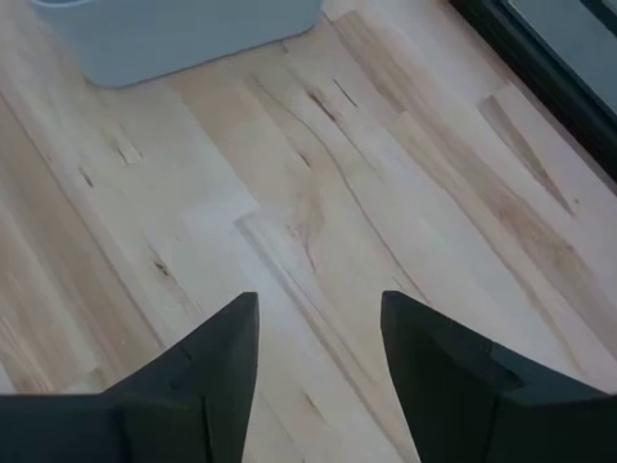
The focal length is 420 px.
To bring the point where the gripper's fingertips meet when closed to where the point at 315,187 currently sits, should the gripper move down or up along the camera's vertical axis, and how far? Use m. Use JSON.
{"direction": "up", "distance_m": 0.049}

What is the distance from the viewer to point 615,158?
1.029 feet

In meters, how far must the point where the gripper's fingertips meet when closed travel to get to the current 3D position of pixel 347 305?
0.157

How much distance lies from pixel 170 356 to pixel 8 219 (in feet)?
0.787

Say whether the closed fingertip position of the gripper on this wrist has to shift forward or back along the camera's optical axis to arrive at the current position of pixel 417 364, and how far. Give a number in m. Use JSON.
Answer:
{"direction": "back", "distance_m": 0.023}

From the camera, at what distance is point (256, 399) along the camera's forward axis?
0.784 ft

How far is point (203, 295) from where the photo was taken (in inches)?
9.85

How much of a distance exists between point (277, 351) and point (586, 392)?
7.97 inches

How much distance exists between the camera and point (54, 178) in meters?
0.256

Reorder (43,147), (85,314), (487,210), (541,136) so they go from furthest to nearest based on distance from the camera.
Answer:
(541,136) → (487,210) → (43,147) → (85,314)

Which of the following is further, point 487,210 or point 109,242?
point 487,210

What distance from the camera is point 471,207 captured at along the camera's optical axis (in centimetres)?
29.5

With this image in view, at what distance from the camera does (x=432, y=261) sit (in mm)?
279

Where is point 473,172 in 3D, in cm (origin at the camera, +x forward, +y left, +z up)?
(30.3, -11.6, 4.1)

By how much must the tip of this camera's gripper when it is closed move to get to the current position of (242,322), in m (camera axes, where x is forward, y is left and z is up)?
(-0.025, 0.017, 0.001)

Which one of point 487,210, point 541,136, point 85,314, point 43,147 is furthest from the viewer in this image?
point 541,136

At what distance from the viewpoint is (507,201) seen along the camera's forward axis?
30.0 centimetres

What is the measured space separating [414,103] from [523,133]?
0.277 feet

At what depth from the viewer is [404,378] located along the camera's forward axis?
0.093 meters

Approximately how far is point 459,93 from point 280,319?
0.214m

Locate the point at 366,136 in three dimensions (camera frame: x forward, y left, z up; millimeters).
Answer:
(298, -41, 66)

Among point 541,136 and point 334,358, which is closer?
point 334,358

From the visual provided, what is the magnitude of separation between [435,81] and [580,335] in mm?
201

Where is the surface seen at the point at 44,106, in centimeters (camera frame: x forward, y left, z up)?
(26.8, 17.7, 8.4)

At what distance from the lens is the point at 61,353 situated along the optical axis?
229 millimetres

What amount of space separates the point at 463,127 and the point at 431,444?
27.4cm
